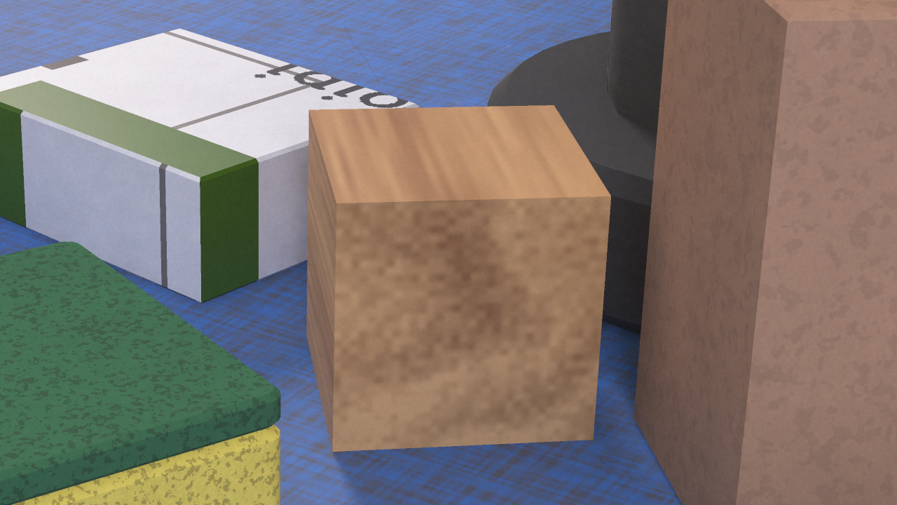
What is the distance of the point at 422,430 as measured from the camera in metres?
0.380

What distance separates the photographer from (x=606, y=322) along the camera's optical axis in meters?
0.435

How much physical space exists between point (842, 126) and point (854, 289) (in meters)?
0.028

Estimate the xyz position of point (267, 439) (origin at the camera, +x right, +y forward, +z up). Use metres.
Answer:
(-0.029, 0.320, -0.029)

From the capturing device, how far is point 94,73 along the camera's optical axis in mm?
485

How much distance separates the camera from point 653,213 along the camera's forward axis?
375 mm

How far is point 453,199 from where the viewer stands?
363mm

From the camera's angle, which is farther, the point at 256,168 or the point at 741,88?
the point at 256,168

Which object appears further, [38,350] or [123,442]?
[38,350]

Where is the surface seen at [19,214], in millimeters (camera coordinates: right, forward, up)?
(-99, 470, 9)

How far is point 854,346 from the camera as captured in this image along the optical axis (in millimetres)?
326

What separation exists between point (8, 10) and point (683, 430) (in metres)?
0.338

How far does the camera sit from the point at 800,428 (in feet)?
1.084

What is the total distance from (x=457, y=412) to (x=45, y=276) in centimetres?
8.0

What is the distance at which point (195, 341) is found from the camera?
333mm

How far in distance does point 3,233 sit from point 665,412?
0.175 m

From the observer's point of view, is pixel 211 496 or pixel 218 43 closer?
pixel 211 496
